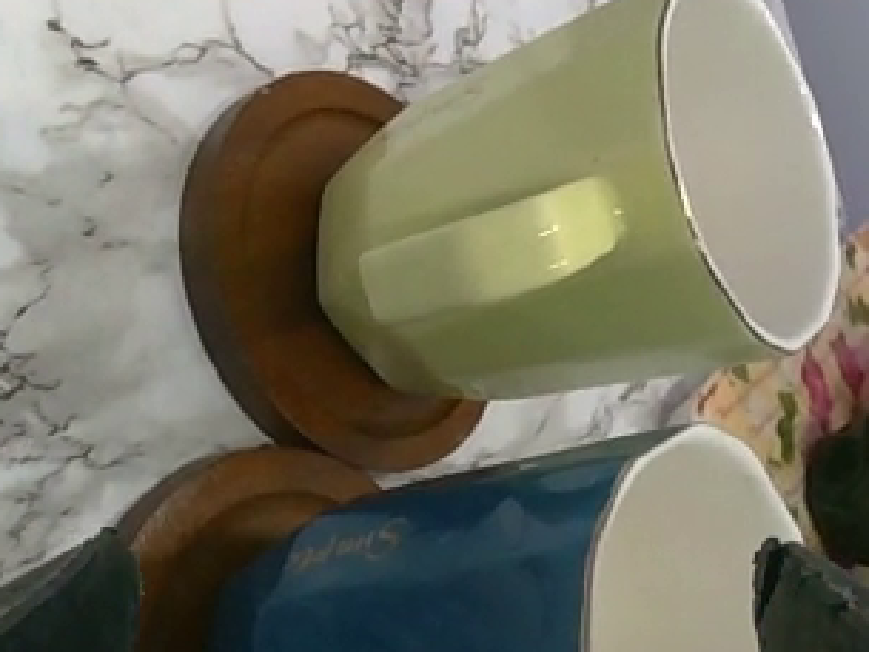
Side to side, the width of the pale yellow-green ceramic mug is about 0.074 m.
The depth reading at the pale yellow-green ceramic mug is 0.208 m.
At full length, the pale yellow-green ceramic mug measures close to 0.126 m.
